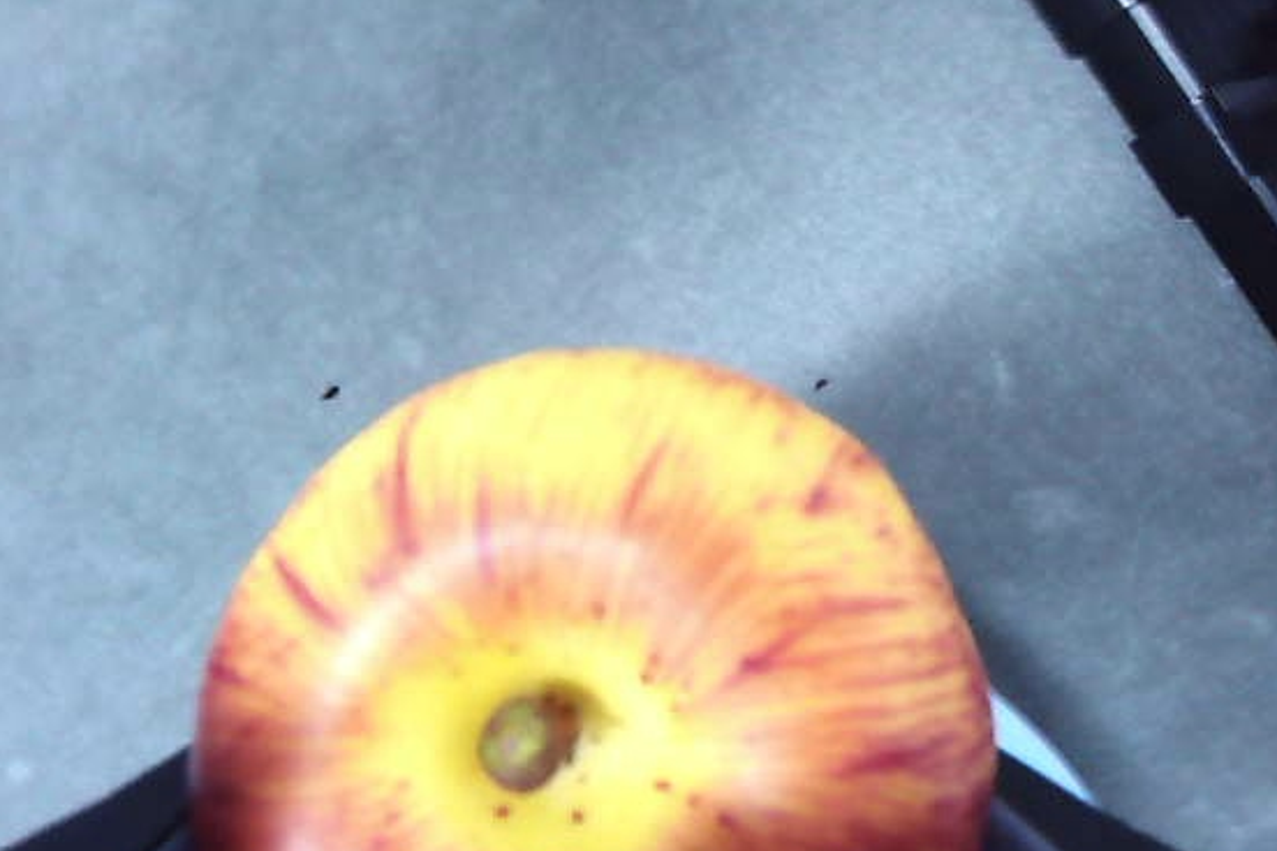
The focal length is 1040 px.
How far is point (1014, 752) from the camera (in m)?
0.11
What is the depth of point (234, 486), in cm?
25.5
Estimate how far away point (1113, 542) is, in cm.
26.0
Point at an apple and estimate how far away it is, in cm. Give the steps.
Pixel: (595, 676)
Endpoints: (200, 706), (986, 706)
Size in pixels = 986 − 200 = 786 px
Actual size ≈ 7.1 cm
Depth = focal length × actual size / size in pixels = 1040 × 7.1 / 786 = 9.4 cm
